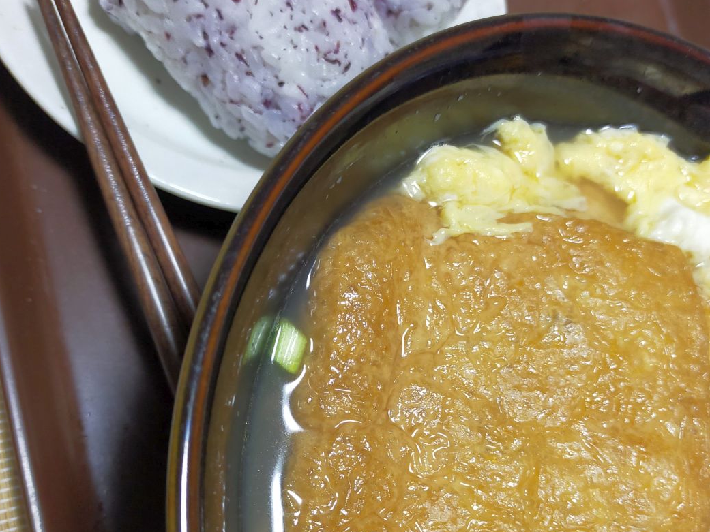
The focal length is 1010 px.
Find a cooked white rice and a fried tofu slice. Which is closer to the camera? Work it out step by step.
Cooked white rice: at (232, 1), depth ~ 28.4 cm
Fried tofu slice: at (500, 415), depth ~ 25.5 cm
Comparison: 25.5 < 28.4
Answer: fried tofu slice
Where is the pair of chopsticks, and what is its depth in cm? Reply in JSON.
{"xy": [120, 178], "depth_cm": 27.1}
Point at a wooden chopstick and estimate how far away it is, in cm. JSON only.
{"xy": [120, 201], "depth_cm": 26.6}
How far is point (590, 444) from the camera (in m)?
0.258
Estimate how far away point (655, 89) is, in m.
0.283
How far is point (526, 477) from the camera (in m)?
0.252
